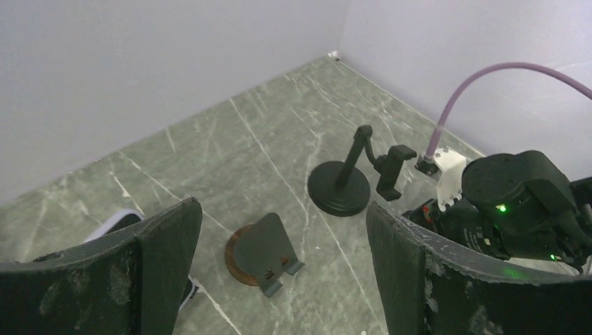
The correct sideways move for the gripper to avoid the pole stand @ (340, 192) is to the left.
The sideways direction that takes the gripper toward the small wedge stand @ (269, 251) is left.
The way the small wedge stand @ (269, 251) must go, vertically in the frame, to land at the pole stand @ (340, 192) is up.
